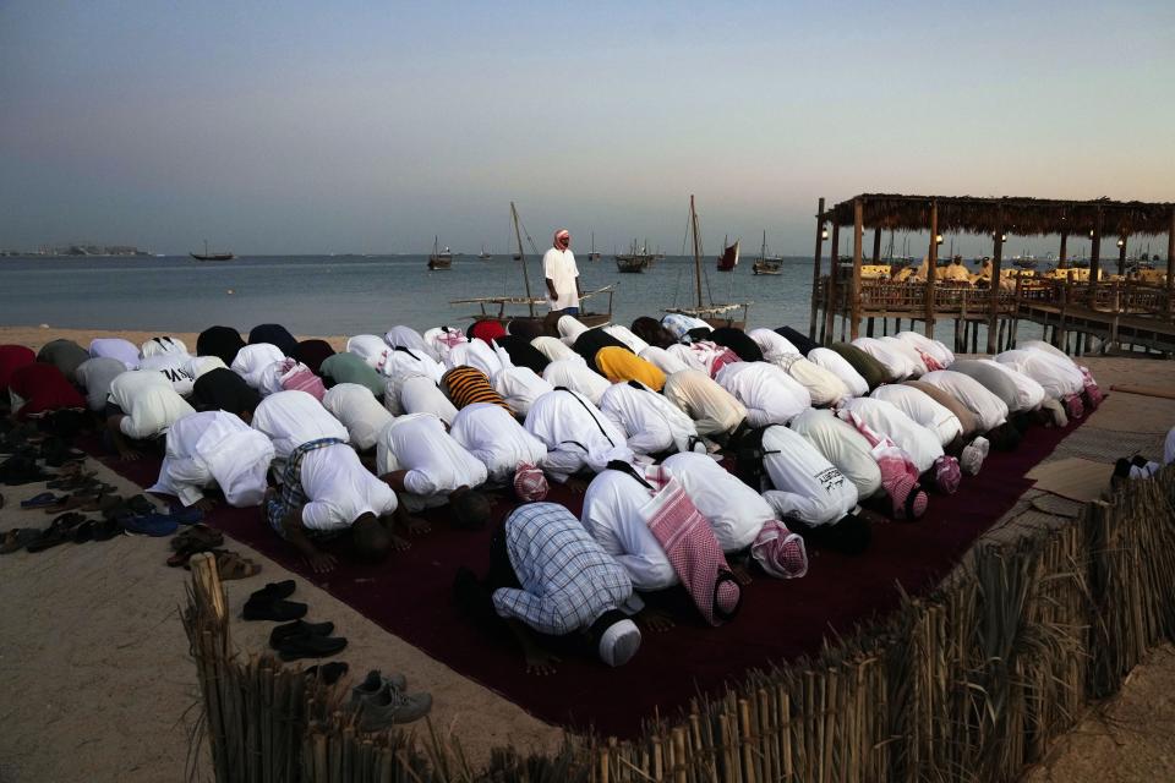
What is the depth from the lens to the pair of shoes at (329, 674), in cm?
329.9
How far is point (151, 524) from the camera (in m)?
4.93
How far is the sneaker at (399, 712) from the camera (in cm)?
300.8
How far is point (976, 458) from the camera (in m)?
6.14
